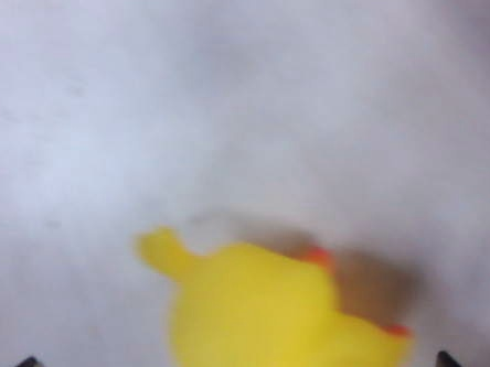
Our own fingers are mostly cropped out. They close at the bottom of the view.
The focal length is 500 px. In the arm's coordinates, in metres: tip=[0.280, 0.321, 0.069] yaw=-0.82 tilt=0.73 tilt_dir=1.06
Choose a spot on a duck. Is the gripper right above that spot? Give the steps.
Duck: at (270, 338)
Spot straight below the gripper: (245, 358)
Offset right in the picture ≈ 0.005 m
Offset up in the picture ≈ 0.004 m
Picture right, in the arm's axes = (cos(yaw), sin(yaw)) = (cos(-0.82), sin(-0.82)) = (0.682, -0.731)
Picture up, in the arm's axes = (-sin(yaw), cos(yaw)) = (0.731, 0.682)
Move = offset right · picture right + offset up · picture up = 0.005 · (0.682, -0.731) + 0.004 · (0.731, 0.682) = (0.006, -0.001) m
New position = tip + move = (0.280, 0.321) + (0.006, -0.001) = (0.286, 0.320) m
Distance to move = √(0.006² + (-0.001)²) = 0.006 m
Lined up (within 0.02 m)? 0.006 < 0.02, so yes
